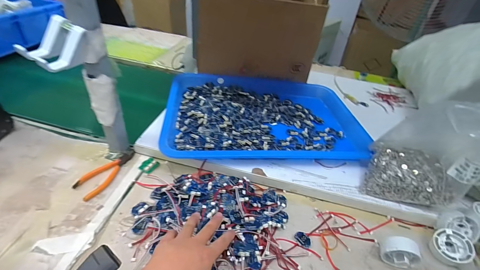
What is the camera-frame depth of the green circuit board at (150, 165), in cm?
50.3
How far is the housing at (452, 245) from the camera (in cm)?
40.3
